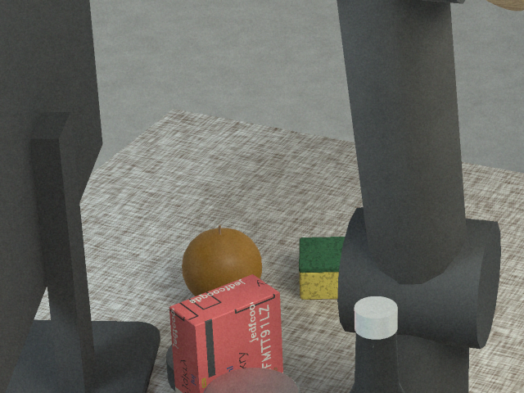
Q: Give me the range from the camera to the surface at (494,143). In m, please.
A: Approximately 4.00 metres
Q: Give me the range from the camera to the surface at (301,185). In m, please.
A: Approximately 2.07 metres
Q: Give me the range from the camera to the surface at (411,374). In m, please.
A: Approximately 1.50 metres
Q: Give me the range from the camera to the surface at (52,318). In m, please.
A: Approximately 1.64 metres
Q: Give me the range from the camera to the surface at (71,365). In m, please.
A: Approximately 1.67 metres
Q: Give me the range from the camera to the surface at (68,4). In m, please.
A: Approximately 1.72 metres
Q: Distance of the surface at (183,201) from the lens, in m?
A: Approximately 2.04 metres
Q: Let me check the distance from the surface at (301,185) to the surface at (52,318). In m, please.
A: Approximately 0.50 metres
